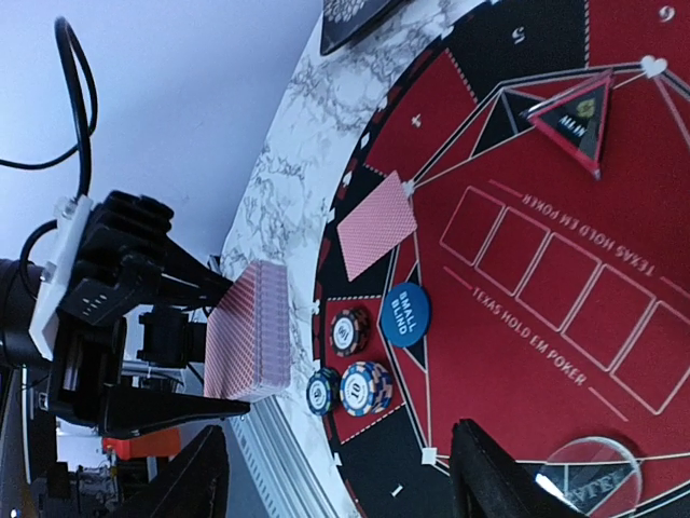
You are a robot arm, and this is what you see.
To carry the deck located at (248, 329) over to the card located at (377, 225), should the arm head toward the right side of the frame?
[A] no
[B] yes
B

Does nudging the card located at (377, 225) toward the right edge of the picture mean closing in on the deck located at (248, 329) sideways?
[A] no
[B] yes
A

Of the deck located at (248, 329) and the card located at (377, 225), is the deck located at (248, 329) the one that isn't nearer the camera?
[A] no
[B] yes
A

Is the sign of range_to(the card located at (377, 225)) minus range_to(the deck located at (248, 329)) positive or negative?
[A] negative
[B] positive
B

